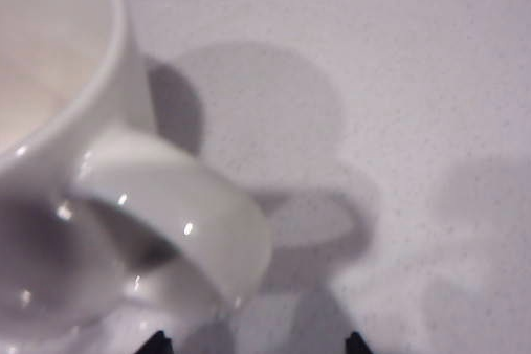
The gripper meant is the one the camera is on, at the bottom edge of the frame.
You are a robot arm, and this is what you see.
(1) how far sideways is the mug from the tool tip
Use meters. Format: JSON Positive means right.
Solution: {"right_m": -0.035}
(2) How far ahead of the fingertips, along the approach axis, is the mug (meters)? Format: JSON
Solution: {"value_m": 0.013}
